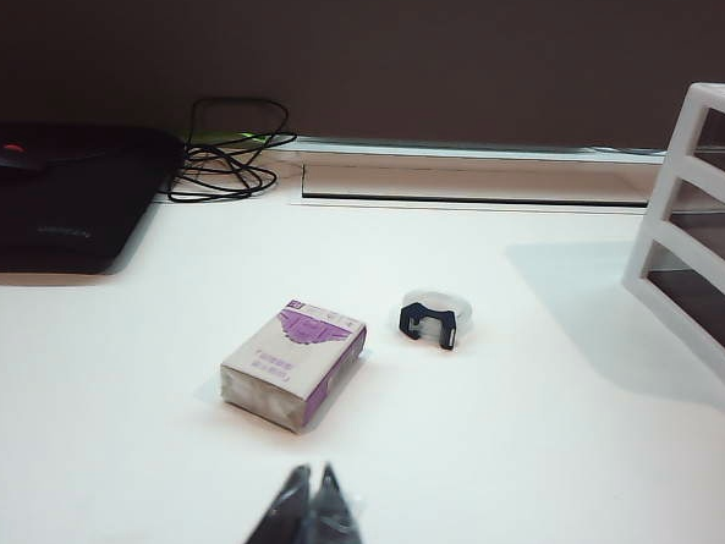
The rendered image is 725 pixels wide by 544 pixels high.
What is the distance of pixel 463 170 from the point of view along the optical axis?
644 mm

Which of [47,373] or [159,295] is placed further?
[159,295]

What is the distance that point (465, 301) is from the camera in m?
0.391

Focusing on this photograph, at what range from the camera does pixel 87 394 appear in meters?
0.311

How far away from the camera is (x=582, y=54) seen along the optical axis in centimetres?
61.0

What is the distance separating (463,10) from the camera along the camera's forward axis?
0.581m

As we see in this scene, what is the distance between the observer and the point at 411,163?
64.7 centimetres

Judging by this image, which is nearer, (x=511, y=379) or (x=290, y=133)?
(x=511, y=379)

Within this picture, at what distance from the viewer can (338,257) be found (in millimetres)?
455

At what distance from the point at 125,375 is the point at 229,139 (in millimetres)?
393

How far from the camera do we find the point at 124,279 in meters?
0.410

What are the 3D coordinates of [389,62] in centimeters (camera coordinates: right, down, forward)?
(3.0, -23.0, 60.9)

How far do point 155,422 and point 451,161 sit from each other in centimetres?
46.4

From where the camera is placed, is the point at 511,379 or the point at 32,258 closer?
the point at 511,379

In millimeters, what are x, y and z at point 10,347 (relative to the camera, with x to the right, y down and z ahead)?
(-212, 46, 339)

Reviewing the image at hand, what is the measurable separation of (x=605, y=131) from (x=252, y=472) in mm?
584

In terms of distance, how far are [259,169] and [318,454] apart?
0.379 m

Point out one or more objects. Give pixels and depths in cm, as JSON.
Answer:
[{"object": "purple-and-white box", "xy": [295, 363], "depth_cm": 29.9}, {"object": "dark laptop", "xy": [53, 192], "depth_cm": 47.0}]
